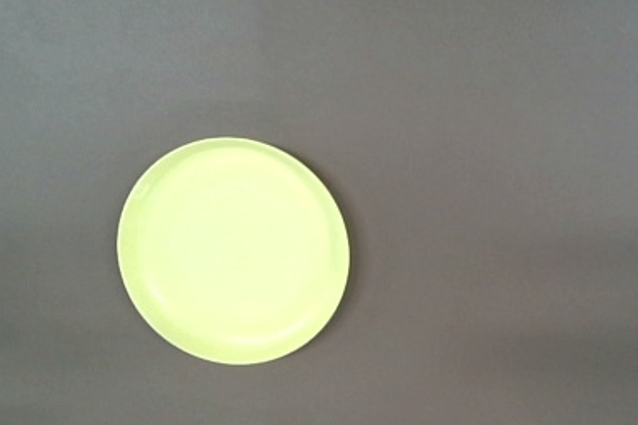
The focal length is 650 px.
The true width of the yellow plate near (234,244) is 18 centimetres.
